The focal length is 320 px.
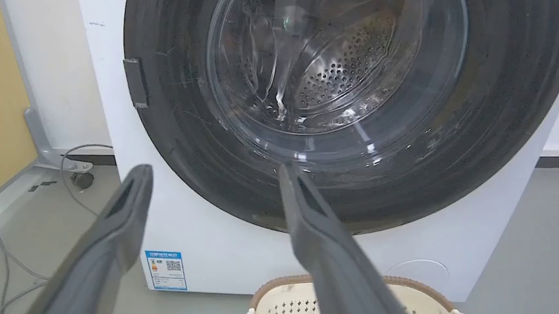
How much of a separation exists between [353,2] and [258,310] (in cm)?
44.8

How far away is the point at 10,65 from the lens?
0.835m

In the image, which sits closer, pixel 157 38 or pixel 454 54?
pixel 157 38

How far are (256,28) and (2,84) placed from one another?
873 mm

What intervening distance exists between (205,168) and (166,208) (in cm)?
12.9

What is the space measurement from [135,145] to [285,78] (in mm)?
242

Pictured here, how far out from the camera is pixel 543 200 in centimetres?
99.1

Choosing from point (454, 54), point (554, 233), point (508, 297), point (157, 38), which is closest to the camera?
point (157, 38)

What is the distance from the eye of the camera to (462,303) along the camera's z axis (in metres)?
0.684

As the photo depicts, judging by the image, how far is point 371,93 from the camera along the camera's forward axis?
1.566ft

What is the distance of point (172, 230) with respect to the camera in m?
0.539

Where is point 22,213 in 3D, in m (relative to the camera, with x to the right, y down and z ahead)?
(-0.774, 0.174, 0.847)

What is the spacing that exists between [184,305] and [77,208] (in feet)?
1.641

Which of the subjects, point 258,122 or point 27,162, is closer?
point 258,122

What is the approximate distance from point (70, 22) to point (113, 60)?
0.669m

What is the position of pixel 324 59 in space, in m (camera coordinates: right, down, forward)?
(0.059, -0.134, 0.457)

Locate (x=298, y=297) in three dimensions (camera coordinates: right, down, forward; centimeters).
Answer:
(2.9, 22.9, 53.5)

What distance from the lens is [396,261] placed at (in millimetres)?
589

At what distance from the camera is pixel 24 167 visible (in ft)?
2.982

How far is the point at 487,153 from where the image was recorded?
0.429m

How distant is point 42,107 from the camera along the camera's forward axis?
37.82 inches

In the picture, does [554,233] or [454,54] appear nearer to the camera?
[454,54]

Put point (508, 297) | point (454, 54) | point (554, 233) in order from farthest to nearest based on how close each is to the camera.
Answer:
point (554, 233), point (508, 297), point (454, 54)
